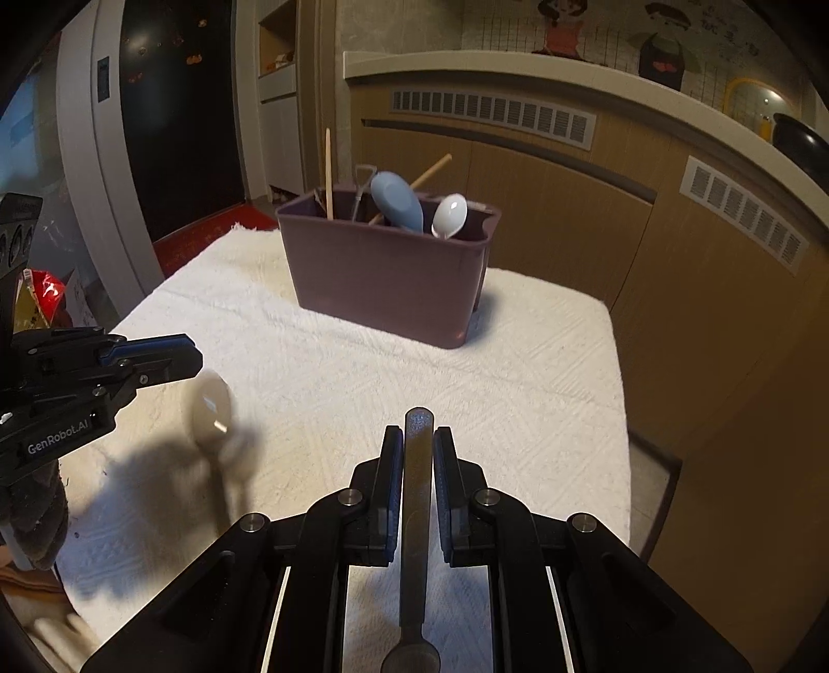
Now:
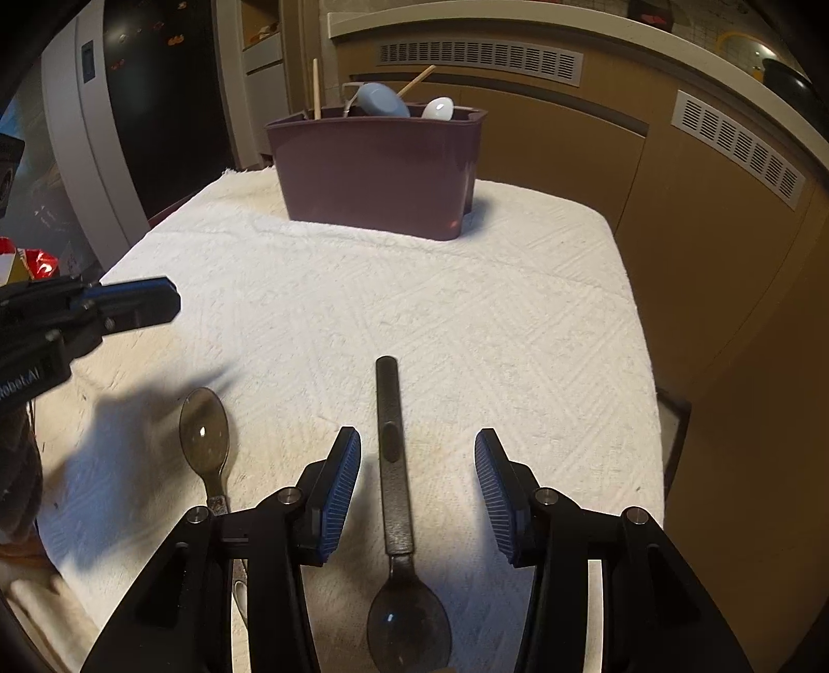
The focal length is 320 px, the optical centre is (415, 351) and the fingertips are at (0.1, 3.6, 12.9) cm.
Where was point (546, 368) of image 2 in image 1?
[533, 492]
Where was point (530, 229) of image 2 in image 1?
[533, 333]
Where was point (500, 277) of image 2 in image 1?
[500, 396]
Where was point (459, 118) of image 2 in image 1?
[473, 227]
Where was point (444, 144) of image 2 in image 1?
[456, 264]
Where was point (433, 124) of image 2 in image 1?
[447, 245]
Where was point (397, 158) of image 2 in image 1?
[408, 272]
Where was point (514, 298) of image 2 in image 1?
[511, 420]
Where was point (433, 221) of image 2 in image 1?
[440, 331]
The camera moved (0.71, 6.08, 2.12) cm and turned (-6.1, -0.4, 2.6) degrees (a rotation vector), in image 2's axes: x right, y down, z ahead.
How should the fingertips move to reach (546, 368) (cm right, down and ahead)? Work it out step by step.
In image 1: (533, 492)
Lens distortion: too large to triangulate
Depth by eye ≈ 17.7 cm
Right of the camera ≈ 7.7 cm
Down from the camera ≈ 1.0 cm
Offset = (right, down, depth) - fingertips = (7.7, 1.0, 17.7) - (0.1, 3.6, 12.9) = (7.6, -2.6, 4.8) cm
Between the fingers? no
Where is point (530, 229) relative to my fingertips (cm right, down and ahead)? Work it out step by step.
In image 1: (533, 333)
Lens distortion: too large to triangulate
Depth by eye ≈ 27.4 cm
Right of the camera ≈ 10.9 cm
Down from the camera ≈ -11.6 cm
Offset = (right, down, depth) - fingertips = (10.9, -11.6, 27.4) - (0.1, 3.6, 12.9) = (10.8, -15.2, 14.5) cm
Between the fingers? no
